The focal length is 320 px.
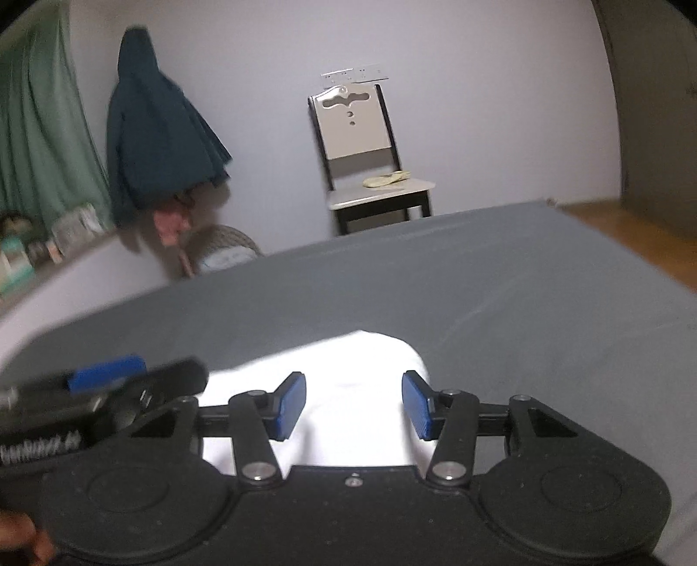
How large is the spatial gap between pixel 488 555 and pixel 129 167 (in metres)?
1.572

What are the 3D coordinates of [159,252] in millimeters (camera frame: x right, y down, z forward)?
(-1090, -289, 1540)

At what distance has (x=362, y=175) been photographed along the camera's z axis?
160.9 cm

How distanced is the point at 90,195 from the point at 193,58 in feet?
2.974

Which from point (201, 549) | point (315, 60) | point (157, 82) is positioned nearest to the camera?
point (201, 549)

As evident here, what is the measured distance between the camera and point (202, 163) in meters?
1.248

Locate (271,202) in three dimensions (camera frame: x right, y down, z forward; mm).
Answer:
(-467, -560, 1665)

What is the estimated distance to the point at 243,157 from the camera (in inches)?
60.70

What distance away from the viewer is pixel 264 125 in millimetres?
1482

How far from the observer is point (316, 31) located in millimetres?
1268

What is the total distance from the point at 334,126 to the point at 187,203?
2.742ft

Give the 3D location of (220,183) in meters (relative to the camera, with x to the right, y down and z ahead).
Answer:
(-0.692, -0.618, 1.458)

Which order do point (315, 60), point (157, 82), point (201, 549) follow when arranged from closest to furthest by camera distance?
point (201, 549)
point (157, 82)
point (315, 60)

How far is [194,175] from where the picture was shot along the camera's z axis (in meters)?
1.237

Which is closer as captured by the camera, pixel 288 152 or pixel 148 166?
pixel 148 166

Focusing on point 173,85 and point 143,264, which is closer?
point 173,85

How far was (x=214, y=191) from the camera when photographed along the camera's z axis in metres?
1.592

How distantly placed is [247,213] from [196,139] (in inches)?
21.74

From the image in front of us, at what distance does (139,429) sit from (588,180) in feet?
8.317

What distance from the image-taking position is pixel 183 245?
1537mm

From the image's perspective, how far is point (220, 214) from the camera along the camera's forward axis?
1652 mm

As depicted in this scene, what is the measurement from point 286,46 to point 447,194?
124.3 cm

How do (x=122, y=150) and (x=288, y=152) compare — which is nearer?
(x=122, y=150)
